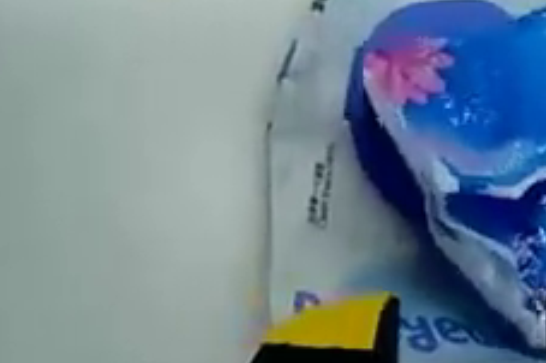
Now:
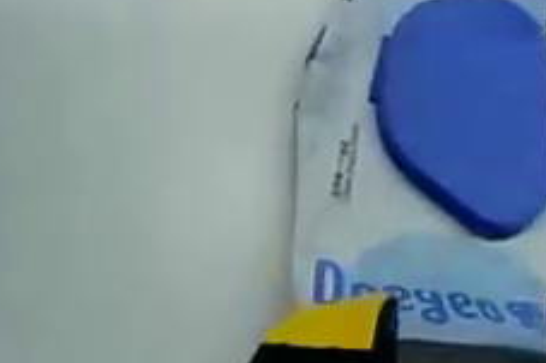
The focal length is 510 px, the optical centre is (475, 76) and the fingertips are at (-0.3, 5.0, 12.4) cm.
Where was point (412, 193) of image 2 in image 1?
[392, 215]
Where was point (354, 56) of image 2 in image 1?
[327, 72]
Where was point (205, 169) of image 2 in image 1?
[179, 195]
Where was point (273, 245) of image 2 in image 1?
[252, 269]
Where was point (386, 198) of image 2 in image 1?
[364, 222]
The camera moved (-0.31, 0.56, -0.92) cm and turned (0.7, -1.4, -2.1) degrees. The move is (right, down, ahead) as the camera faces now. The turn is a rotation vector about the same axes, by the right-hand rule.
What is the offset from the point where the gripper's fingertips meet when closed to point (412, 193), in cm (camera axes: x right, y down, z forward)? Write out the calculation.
In image 1: (392, 215)
Lens distortion: small
Without the rotation = (392, 215) rotated by (-0.7, 1.4, 2.1) degrees = (399, 218)
Parallax in y = 218 - 193 = 25 px
Pixels from centre = 218 - 76 = 142 px
Depth = (focal length · move down - pixels from centre · move ahead) / parallax = (510 · 0.56 - 142 · (-0.92)) / 25 = (285.6 - (-130.64)) / 25 = 416.24 / 25 = 16.6 cm
Right of the camera = (x - centre x) · depth / focal length = (412 - 475) · 16.6 / 510 = -2.1 cm
Down from the camera = (y - centre y) · depth / focal length = (193 - 76) · 16.6 / 510 = 3.8 cm
From the fingertips = (right, down, depth) - fingertips = (-2.1, 3.8, 16.6) - (-0.3, 5.0, 12.4) = (-1.8, -1.2, 4.2) cm
If I closed now, would that point be between the fingertips? no
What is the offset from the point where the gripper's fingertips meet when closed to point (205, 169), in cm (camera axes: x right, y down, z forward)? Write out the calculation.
In image 1: (179, 195)
Lens distortion: too large to triangulate
Depth ≈ 14.7 cm
Right of the camera ≈ -8.8 cm
Down from the camera ≈ 3.0 cm
From the fingertips = (right, down, depth) - fingertips = (-8.8, 3.0, 14.7) - (-0.3, 5.0, 12.4) = (-8.5, -2.0, 2.3) cm
If I closed now, would that point be between the fingertips? no
